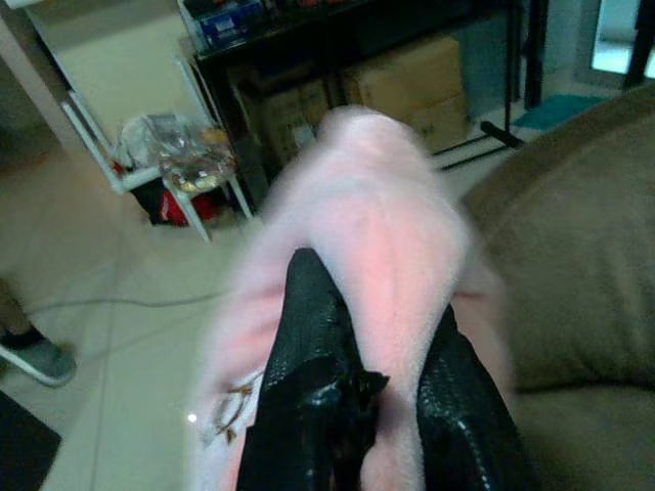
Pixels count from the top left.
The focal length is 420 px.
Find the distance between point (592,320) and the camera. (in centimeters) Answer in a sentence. That's 47 cm.
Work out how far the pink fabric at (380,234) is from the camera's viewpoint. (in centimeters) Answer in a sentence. I'd say 7 cm.
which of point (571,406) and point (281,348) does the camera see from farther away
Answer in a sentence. I think point (571,406).
